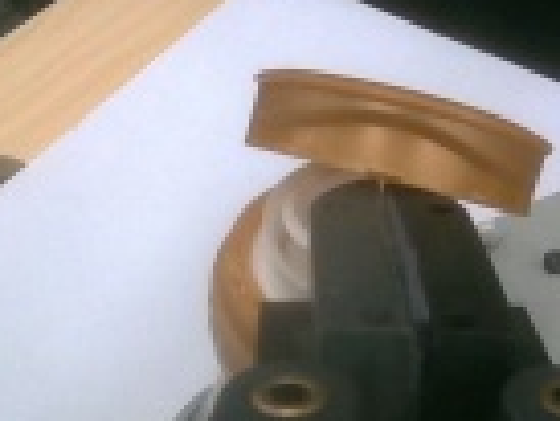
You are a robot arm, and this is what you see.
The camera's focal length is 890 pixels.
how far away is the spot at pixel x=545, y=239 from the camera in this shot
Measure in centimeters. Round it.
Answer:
18 cm
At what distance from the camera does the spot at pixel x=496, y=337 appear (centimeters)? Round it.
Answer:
8 cm
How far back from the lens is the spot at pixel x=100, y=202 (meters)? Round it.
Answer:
0.44 m
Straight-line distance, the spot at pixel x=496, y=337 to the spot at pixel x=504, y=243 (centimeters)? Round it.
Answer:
10 cm
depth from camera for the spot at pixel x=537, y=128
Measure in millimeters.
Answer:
515 mm
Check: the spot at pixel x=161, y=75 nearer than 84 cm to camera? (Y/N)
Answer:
Y
